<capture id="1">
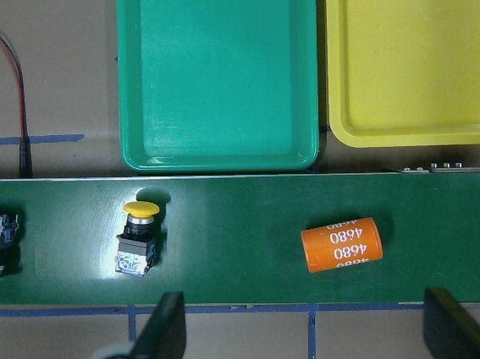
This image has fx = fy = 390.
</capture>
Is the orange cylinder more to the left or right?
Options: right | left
right
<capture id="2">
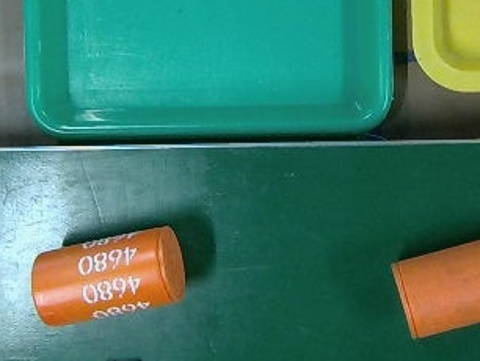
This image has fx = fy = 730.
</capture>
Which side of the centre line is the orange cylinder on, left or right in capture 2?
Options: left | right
left
